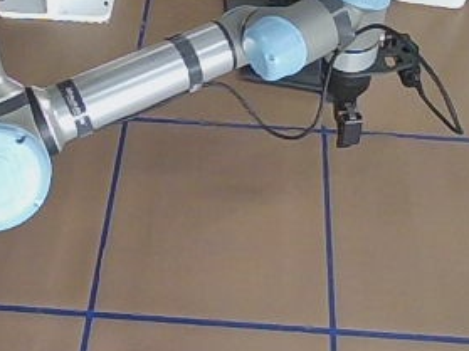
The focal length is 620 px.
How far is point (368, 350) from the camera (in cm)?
98.7
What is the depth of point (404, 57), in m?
0.885
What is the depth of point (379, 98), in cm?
128.7
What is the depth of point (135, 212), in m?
1.131
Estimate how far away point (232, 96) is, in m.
1.287
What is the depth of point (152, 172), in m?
1.185
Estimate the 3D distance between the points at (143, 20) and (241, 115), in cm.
34.1
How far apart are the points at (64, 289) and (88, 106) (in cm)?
40.1
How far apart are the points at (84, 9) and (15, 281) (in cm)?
64.7
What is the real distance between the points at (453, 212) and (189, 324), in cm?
52.0
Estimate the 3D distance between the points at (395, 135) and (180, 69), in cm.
58.2
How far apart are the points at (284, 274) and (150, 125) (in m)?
0.403
